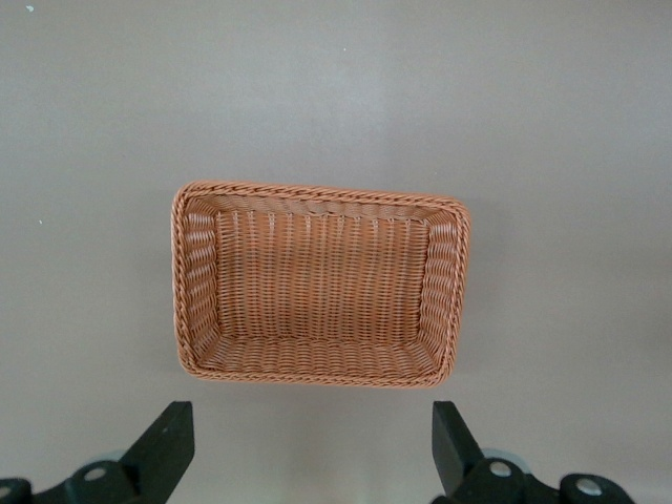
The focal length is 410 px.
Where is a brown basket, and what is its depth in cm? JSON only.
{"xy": [315, 195], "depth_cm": 45.8}
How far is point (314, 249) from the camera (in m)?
0.527
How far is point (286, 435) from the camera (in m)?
0.589
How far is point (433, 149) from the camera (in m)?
0.511
